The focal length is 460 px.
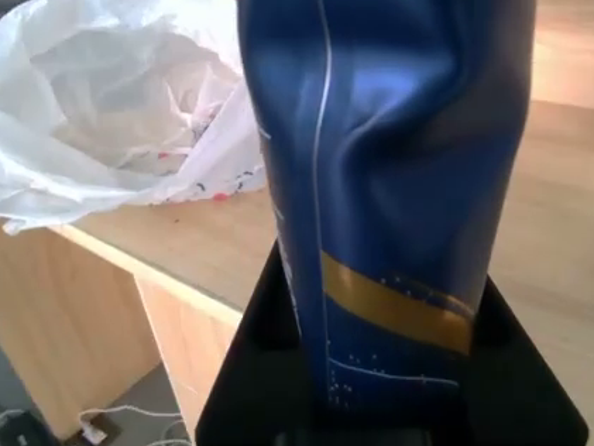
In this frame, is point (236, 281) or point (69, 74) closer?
point (236, 281)

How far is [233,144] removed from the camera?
399 millimetres

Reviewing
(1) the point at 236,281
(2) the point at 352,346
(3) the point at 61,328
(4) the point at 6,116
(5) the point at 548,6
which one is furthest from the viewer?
(3) the point at 61,328

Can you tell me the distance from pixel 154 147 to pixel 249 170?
179mm

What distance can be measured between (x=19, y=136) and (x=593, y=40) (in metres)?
0.615

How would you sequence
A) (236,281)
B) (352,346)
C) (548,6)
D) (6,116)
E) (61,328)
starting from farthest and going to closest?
1. (61,328)
2. (548,6)
3. (6,116)
4. (236,281)
5. (352,346)

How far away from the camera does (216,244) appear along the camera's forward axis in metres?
0.380

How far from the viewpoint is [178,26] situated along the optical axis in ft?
1.755

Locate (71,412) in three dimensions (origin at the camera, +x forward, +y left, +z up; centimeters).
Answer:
(133.9, 63.8, -54.0)

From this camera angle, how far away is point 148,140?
0.570 metres

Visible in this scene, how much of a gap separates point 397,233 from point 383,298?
0.034 ft

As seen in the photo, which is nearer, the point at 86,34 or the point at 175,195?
the point at 175,195

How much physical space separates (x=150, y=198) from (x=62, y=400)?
1.196m

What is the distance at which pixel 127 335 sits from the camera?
1376 mm

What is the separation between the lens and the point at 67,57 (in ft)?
1.694

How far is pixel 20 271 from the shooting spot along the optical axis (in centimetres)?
110.5

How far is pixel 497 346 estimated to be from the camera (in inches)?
3.07

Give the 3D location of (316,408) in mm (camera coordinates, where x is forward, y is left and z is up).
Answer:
(70, -3, -28)

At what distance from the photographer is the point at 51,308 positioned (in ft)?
3.897

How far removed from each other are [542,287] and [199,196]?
27.6 cm

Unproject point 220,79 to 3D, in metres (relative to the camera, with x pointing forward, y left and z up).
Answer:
(0.586, 0.095, 0.179)

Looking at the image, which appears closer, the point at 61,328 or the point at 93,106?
the point at 93,106
